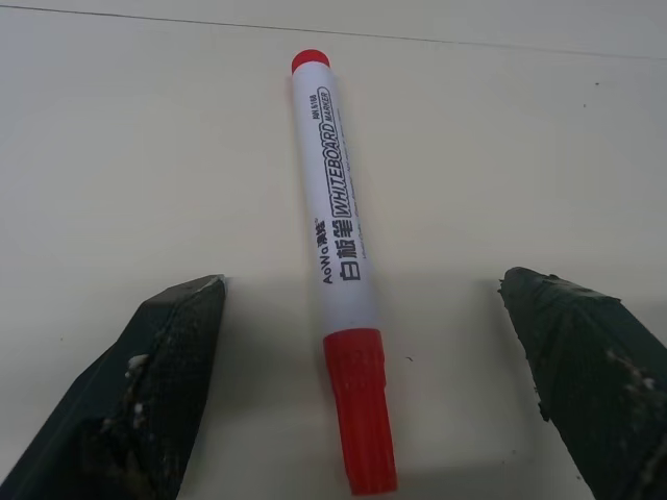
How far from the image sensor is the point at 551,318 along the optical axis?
0.261ft

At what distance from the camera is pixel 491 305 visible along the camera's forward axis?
11.9 centimetres

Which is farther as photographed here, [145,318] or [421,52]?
[421,52]

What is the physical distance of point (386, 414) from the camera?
0.310ft

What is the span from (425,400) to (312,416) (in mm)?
28

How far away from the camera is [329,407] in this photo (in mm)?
101

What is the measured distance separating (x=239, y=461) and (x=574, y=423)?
69 mm

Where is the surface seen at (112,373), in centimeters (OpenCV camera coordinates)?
(-3.3, 1.8, 6.1)

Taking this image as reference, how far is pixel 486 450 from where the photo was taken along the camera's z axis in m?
0.10

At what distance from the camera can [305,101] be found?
0.13m

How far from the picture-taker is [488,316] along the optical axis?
0.384 feet

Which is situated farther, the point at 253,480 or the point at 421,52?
the point at 421,52

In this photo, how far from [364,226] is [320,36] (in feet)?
0.33

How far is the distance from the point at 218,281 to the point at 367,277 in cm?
3.8

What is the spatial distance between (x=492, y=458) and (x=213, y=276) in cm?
8.0

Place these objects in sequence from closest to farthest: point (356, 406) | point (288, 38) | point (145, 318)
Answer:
point (145, 318) < point (356, 406) < point (288, 38)

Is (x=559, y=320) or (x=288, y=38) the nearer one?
(x=559, y=320)

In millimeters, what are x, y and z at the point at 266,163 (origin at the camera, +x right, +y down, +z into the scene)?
(-22, -30, 140)

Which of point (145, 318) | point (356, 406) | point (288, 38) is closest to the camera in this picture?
point (145, 318)

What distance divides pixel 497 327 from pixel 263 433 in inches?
2.71

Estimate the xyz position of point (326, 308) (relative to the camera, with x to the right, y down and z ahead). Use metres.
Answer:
(-0.001, 0.014, 0.105)

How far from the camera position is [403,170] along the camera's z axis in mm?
143

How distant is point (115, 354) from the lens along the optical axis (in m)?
0.06
